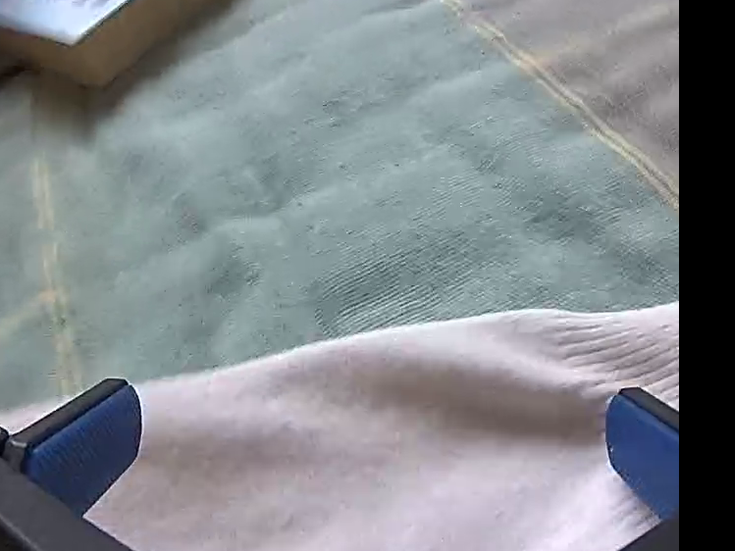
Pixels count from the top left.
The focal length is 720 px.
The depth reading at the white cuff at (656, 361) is 16 cm.
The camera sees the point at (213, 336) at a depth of 21 cm.
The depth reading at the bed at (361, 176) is 23 cm.
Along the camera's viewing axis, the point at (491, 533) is 15 cm out.
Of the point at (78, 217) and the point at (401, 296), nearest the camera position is the point at (401, 296).
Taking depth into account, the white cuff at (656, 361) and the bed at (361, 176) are 11 cm apart.
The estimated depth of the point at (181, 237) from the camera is 24 cm.
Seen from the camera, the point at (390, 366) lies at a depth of 18 cm.
